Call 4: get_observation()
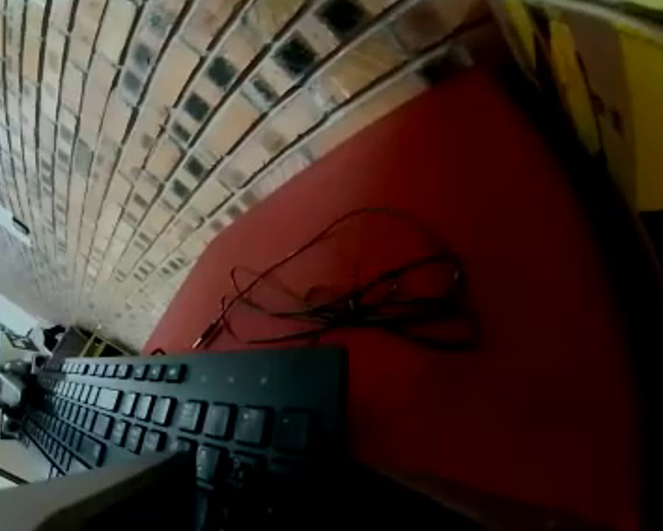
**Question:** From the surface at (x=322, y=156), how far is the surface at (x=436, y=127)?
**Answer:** Around 217 mm, point to point.

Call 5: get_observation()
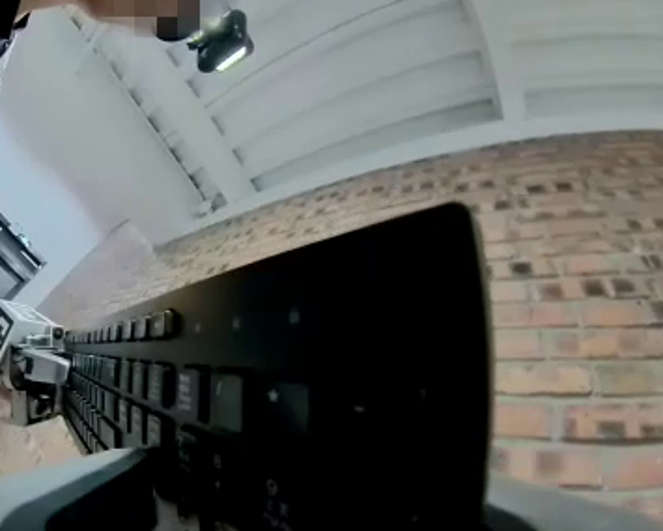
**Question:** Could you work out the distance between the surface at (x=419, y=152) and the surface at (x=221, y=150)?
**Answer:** approx 1287 mm

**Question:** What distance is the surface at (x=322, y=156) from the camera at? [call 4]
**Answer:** It's roughly 438 mm from the lens.

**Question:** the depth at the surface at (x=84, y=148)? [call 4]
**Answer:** It's 486 mm away.

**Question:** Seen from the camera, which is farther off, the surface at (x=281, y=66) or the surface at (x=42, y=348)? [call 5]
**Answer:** The farther one is the surface at (x=281, y=66).

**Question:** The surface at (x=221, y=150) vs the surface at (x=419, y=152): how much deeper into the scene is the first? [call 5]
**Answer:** About 596 mm.

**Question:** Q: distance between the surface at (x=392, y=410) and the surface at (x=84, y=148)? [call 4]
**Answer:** Approximately 776 mm.

